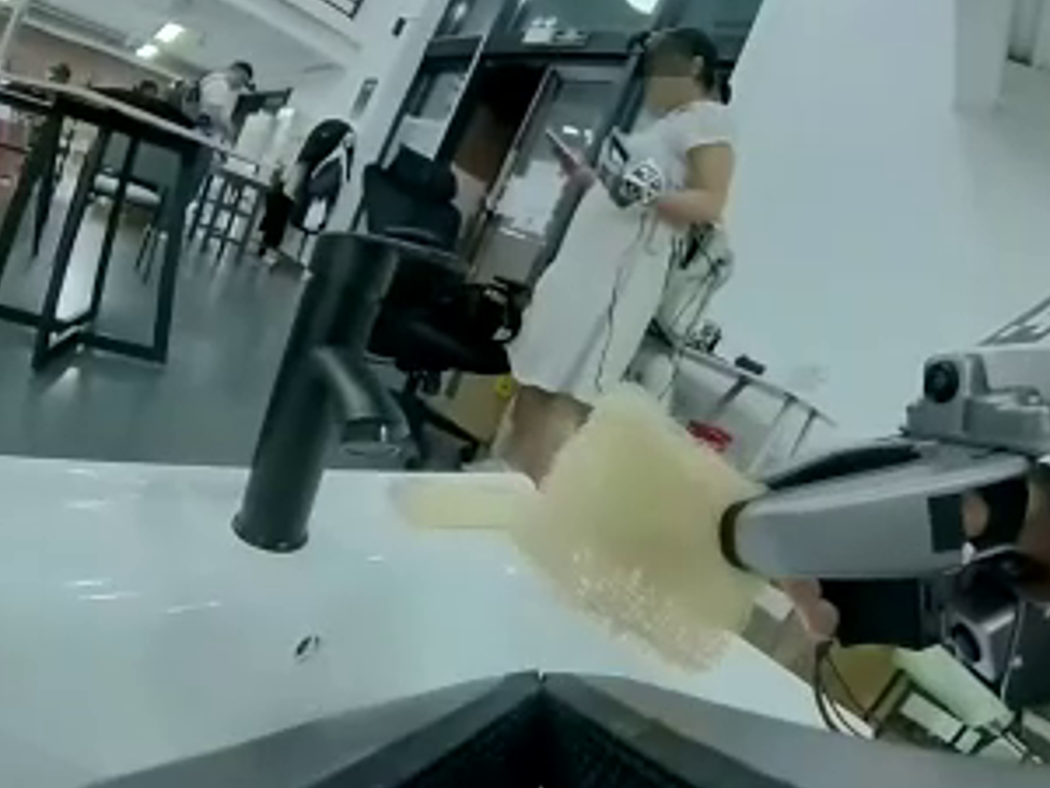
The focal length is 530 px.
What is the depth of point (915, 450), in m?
0.19
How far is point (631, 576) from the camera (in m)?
0.17
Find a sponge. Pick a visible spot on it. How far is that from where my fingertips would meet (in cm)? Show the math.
Where the fingertips would meet: pixel (577, 665), depth ≈ 11.0 cm
Sponge: pixel (621, 523), depth ≈ 17.3 cm
Ahead = object depth - fingertip depth = 17.3 - 11.0 = 6.3 cm
Right of the fingertips ≈ 1.9 cm
Down from the fingertips ≈ -2.0 cm
Total distance = sqrt(ahead^2 + right^2 + down^2) = sqrt(6.3^2 + 1.9^2 + (-2.0)^2) = 6.9 cm
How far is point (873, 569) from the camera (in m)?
0.15
